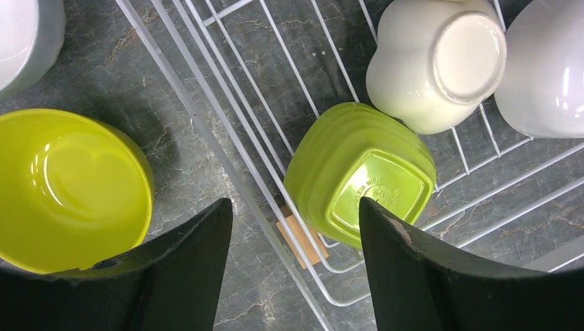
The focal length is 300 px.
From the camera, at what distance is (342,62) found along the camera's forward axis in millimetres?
236

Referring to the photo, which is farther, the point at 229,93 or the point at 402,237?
the point at 229,93

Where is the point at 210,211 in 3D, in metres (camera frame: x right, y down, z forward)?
(-0.033, 0.018, 0.122)

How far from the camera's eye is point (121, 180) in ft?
0.770

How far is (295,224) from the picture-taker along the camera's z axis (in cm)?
24.1

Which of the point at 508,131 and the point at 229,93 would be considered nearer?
the point at 229,93

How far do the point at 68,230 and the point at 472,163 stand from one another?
0.339 meters

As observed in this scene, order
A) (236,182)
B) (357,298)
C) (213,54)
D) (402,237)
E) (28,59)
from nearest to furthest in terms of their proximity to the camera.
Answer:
(402,237) < (28,59) < (213,54) < (236,182) < (357,298)

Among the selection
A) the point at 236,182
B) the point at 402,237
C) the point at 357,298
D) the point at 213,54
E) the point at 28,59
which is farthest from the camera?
the point at 357,298

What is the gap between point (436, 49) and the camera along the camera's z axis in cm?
17.3

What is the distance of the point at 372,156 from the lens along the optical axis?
0.180 meters

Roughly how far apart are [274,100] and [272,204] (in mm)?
86

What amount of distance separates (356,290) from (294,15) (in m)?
0.251

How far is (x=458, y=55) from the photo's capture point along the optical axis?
0.177 metres

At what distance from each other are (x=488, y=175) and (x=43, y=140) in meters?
0.362

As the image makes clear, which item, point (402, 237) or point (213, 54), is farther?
point (213, 54)

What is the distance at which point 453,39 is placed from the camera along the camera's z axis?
6.84 inches

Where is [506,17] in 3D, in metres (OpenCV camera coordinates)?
(0.172, -0.118, 0.237)

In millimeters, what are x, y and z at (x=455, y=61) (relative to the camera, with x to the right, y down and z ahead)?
(98, -62, 177)

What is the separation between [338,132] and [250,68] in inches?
3.52

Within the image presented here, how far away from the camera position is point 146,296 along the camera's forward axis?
65 millimetres

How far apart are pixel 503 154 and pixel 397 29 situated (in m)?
0.170

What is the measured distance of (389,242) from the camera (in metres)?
0.098
